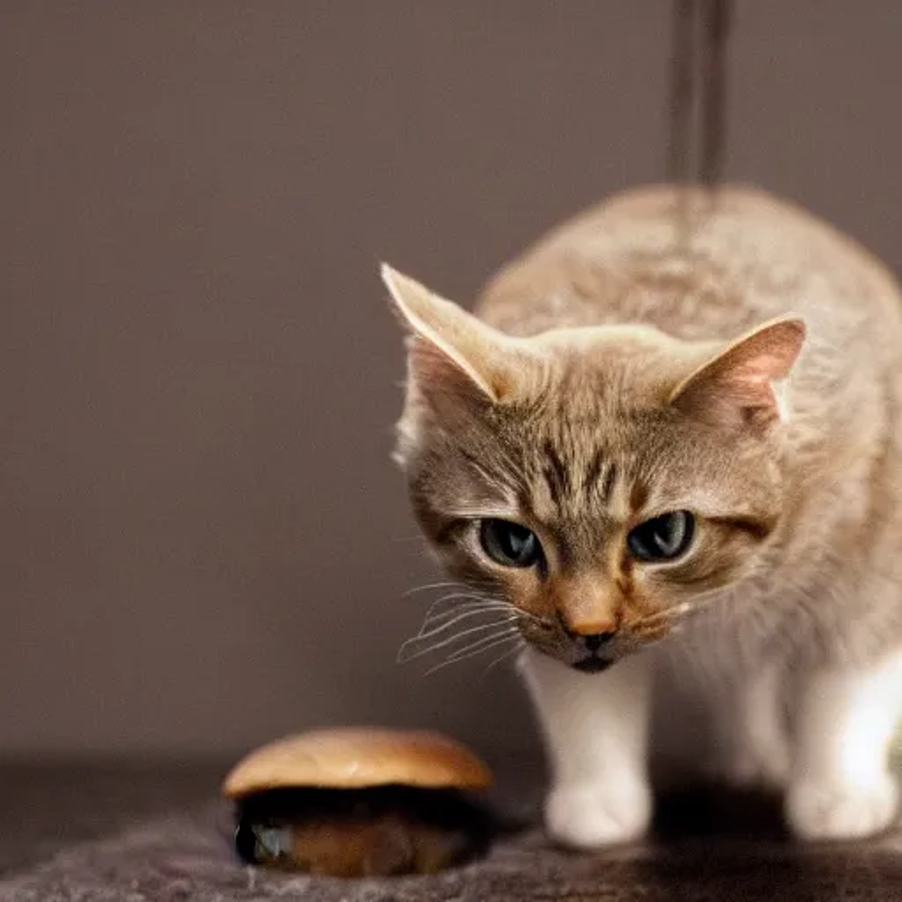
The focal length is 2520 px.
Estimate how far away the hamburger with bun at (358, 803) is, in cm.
67.5
